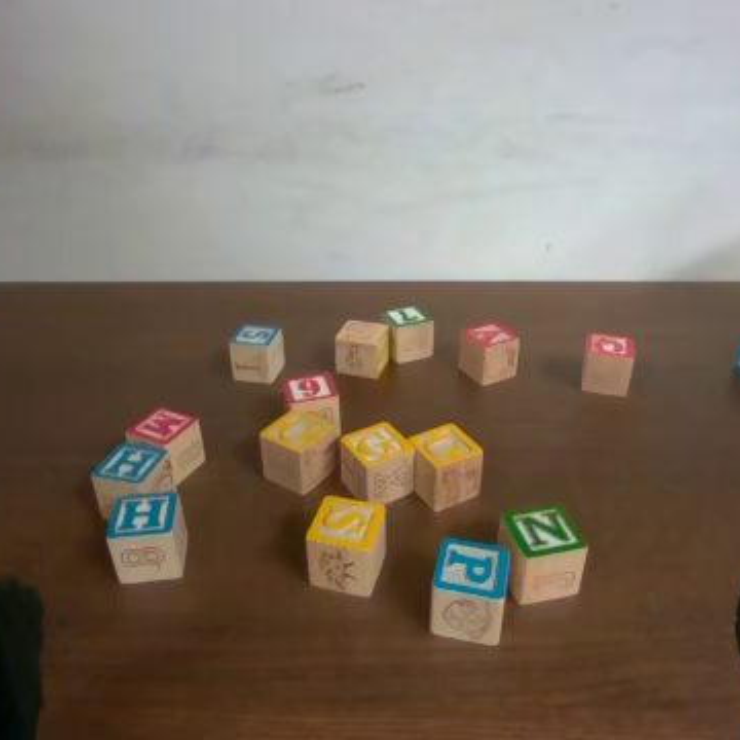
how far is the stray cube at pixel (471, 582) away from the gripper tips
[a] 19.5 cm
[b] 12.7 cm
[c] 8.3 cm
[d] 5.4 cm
[a]
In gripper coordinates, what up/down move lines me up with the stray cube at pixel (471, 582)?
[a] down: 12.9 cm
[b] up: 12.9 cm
[a]
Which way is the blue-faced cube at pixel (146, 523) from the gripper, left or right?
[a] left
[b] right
[a]
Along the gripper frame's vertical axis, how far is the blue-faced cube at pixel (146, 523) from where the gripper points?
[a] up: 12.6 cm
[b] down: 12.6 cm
[b]
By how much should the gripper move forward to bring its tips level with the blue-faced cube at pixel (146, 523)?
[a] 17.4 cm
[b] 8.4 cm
[a]
